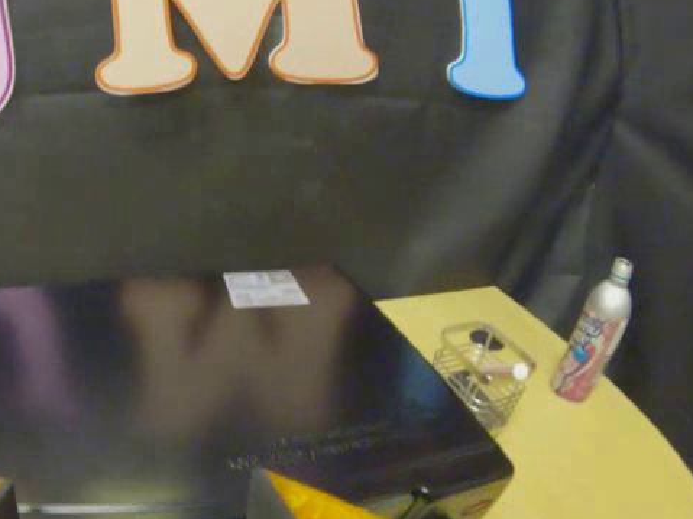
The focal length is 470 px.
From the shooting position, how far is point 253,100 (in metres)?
0.54

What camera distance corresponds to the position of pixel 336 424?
0.18 metres

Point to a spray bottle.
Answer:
(591, 333)

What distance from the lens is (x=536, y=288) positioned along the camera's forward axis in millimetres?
903

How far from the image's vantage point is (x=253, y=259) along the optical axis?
2.055 feet

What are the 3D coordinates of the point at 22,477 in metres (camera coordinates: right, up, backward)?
(-0.107, -0.090, -0.121)

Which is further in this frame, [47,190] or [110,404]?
[47,190]

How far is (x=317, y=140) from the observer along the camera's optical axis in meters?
0.59

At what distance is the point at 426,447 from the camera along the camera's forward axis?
0.583 feet

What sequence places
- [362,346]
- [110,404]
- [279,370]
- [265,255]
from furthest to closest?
[265,255]
[362,346]
[279,370]
[110,404]

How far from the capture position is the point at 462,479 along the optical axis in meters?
0.16

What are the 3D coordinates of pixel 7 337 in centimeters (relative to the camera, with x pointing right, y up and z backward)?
(-17.6, -4.7, -20.0)

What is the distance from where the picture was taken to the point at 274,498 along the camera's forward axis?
0.385ft

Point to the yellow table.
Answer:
(595,499)

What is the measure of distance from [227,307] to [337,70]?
1.418ft

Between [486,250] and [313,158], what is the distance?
36.5 centimetres

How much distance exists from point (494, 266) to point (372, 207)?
0.948 feet

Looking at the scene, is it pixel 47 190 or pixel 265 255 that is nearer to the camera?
pixel 47 190

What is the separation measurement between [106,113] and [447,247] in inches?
21.24

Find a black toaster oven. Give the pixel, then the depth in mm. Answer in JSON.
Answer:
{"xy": [132, 398], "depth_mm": 177}

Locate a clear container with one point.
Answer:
(486, 369)
